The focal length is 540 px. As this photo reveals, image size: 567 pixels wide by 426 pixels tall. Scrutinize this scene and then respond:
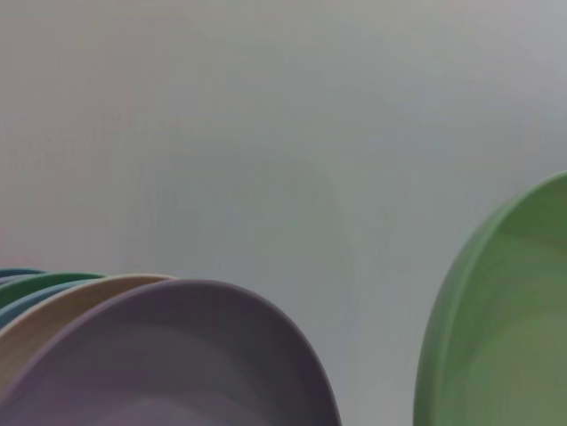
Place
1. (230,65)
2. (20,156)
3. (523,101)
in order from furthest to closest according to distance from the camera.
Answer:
(523,101) → (230,65) → (20,156)

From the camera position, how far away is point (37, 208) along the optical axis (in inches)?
15.77

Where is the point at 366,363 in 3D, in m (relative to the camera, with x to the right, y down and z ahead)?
(0.078, 0.142, 0.514)

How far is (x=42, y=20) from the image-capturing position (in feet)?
1.33

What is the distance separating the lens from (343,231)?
516mm

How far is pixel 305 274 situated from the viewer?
1.626 ft

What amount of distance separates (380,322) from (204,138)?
0.24 m

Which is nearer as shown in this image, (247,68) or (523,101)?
(247,68)

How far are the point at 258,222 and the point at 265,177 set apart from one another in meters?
0.04

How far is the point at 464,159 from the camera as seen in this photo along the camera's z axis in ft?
1.92

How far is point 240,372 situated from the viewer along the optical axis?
0.26 m

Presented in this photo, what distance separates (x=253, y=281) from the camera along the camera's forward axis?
1.553 ft

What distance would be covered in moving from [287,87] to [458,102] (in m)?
0.20

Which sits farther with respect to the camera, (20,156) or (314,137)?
(314,137)

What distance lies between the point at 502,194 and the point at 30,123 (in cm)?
47.3

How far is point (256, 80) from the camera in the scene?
490mm

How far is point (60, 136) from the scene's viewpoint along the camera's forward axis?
41.2 cm

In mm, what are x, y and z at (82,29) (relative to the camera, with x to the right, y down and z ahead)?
(-155, -141, 422)

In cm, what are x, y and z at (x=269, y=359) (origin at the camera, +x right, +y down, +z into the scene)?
(-0.7, 7.2, 26.6)

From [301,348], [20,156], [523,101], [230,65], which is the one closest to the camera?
[301,348]

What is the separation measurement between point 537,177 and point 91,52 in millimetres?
492

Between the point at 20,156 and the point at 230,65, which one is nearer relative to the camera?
the point at 20,156

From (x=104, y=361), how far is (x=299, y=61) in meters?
0.37
